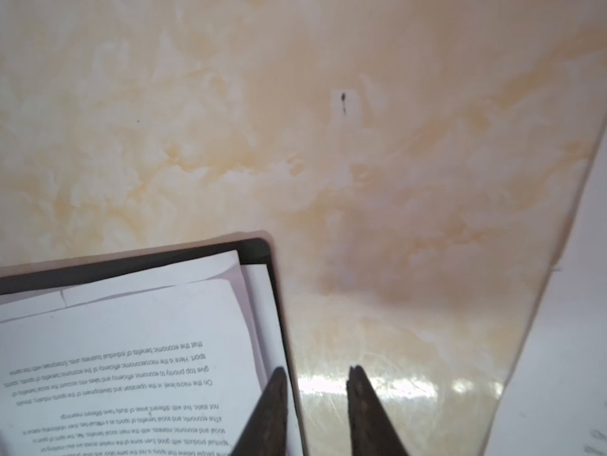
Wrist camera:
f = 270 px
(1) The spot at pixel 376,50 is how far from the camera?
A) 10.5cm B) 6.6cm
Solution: A
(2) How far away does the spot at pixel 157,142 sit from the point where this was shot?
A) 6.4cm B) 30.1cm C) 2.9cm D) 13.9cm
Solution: D
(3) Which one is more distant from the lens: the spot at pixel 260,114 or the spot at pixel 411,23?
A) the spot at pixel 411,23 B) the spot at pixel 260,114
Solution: B
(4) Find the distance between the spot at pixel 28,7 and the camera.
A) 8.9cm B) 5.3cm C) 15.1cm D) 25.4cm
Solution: C
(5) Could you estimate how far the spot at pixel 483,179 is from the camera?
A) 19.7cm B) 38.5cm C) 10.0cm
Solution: C
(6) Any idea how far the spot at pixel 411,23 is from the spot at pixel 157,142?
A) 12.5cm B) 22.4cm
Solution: A
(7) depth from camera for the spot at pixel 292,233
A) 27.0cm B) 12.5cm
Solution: B
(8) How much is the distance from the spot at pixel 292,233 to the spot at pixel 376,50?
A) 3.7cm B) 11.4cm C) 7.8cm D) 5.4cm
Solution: C
